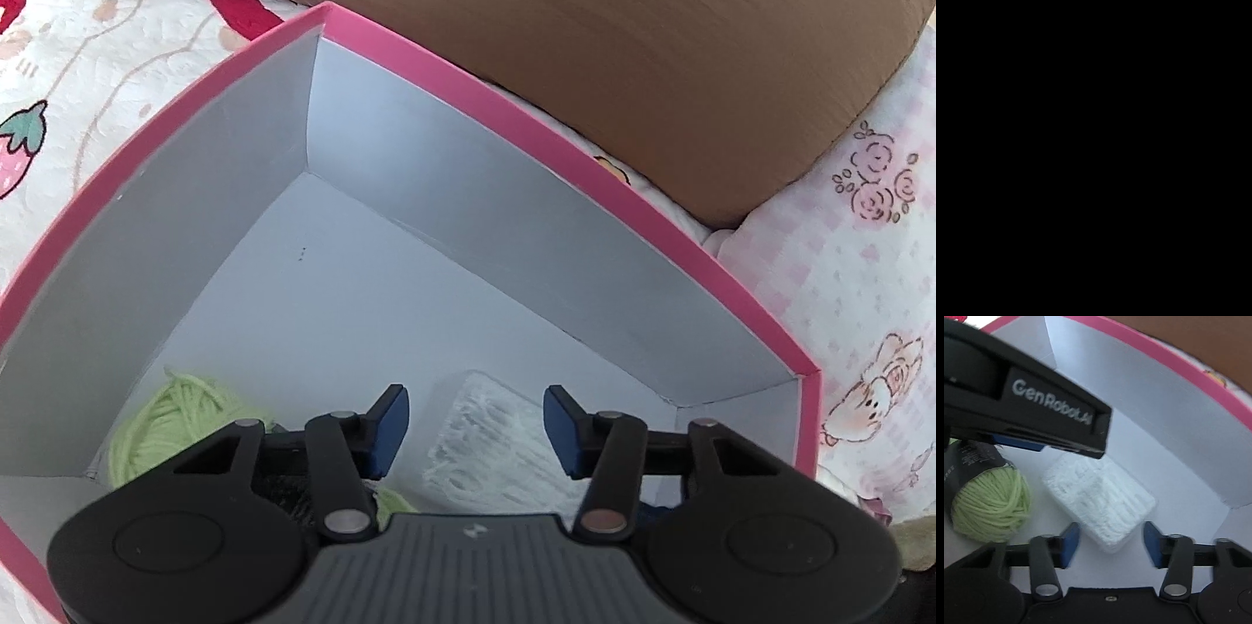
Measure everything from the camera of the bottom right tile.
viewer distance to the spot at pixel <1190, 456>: 20 cm
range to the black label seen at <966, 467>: 14 cm
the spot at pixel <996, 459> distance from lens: 15 cm
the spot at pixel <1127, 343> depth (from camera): 16 cm
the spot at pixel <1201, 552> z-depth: 8 cm
